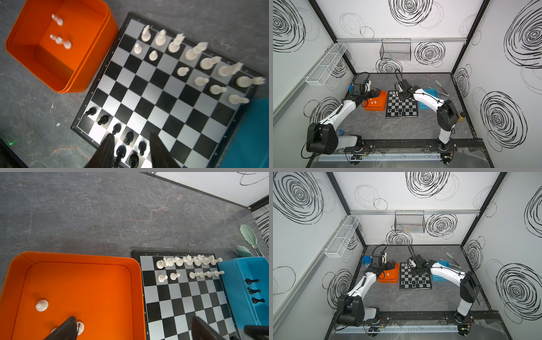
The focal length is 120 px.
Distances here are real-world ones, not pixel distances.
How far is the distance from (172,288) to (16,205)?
0.350m

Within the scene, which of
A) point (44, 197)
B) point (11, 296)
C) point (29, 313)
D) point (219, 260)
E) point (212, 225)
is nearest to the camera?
point (11, 296)

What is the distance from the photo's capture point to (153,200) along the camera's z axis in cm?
37.0

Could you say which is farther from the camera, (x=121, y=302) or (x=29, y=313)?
(x=121, y=302)

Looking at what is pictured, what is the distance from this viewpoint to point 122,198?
326 mm

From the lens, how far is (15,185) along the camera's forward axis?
0.764 feet

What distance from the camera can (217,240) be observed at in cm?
43.7

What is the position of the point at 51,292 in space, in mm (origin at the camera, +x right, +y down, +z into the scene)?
(-138, 57, 205)

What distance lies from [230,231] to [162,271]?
0.406 m

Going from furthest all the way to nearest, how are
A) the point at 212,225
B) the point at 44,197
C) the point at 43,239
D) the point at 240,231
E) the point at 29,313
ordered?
the point at 240,231
the point at 212,225
the point at 44,197
the point at 43,239
the point at 29,313

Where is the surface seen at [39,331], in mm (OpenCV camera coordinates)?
(-142, 107, 186)

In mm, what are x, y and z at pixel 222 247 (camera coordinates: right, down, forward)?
(316, -28, 434)

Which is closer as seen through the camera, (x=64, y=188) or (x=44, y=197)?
(x=44, y=197)

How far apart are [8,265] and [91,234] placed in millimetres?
142

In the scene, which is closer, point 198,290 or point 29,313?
point 29,313

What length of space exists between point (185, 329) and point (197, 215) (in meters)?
0.352

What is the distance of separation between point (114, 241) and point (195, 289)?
232 mm

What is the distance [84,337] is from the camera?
0.205m

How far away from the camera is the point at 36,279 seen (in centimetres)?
20.2

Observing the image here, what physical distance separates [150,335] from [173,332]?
53 mm

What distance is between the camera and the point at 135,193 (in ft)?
1.148

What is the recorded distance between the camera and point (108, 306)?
232 mm

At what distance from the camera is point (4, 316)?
151 millimetres
